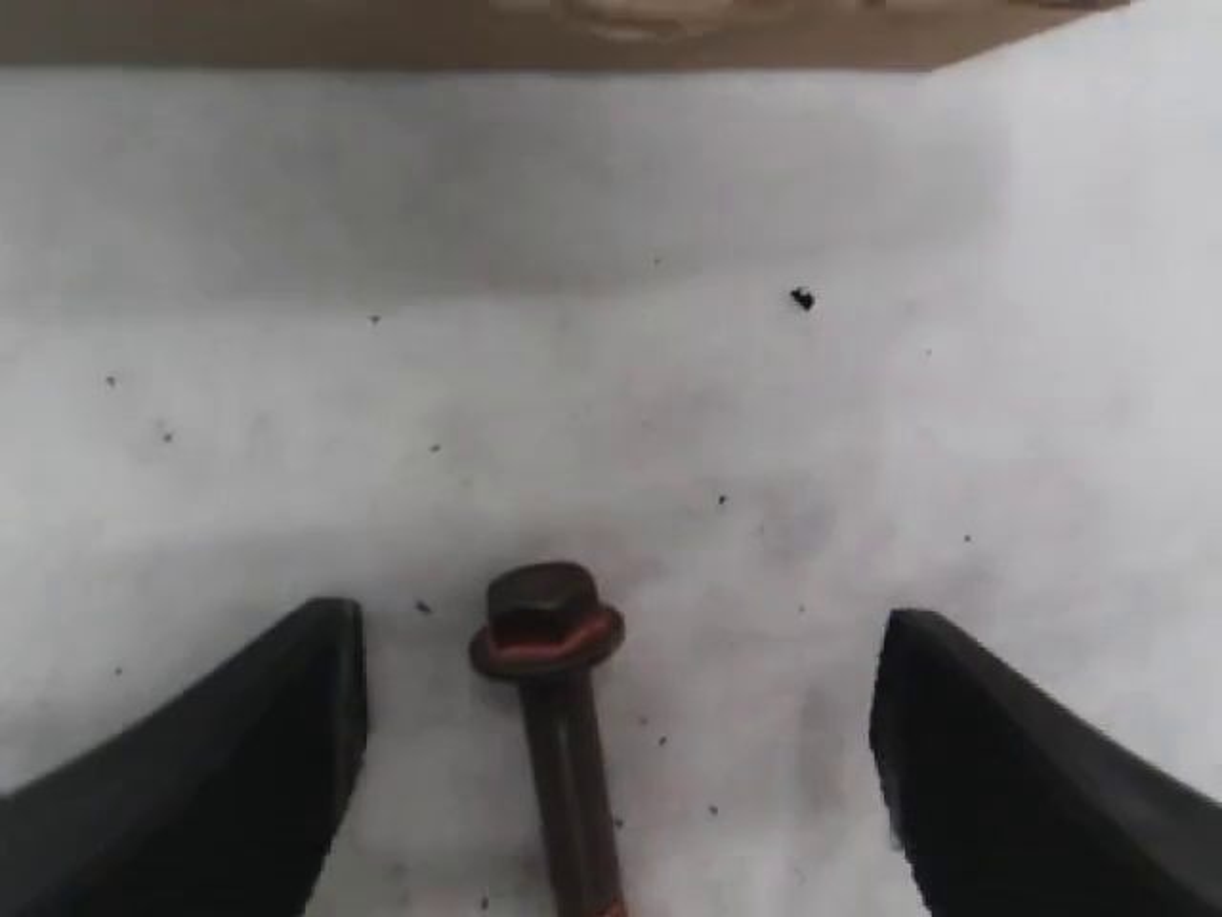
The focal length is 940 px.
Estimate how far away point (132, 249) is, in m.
0.113
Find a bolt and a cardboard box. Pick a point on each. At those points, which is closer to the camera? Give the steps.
Bolt: pixel (548, 631), depth: about 11.9 cm
Cardboard box: pixel (159, 33), depth: about 9.7 cm
Compare the depths: 9.7 < 11.9
Answer: cardboard box
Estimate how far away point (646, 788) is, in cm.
14.4
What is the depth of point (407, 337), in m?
0.125
